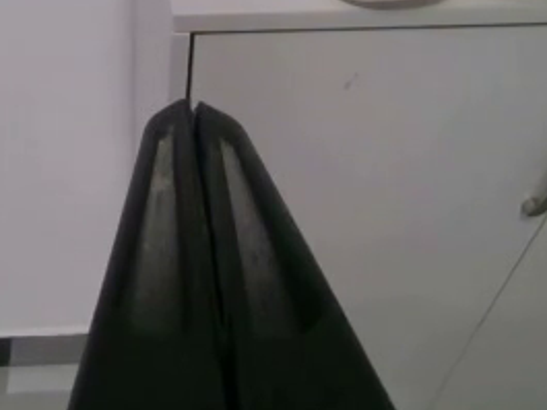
The camera is separated from the spot at pixel <120, 155> by 617 mm.
Straight-line distance, the spot at pixel <403, 83> to the spot at pixel <40, 99>: 351 mm.
From the spot at pixel <488, 353> to the spot at pixel <120, 155> it is 341 mm.
Along the camera's viewing axis, the spot at pixel <232, 48> is 278 mm out.
A straight line from the spot at pixel <232, 48> to the spot at pixel <3, 361> would be 675 mm long.
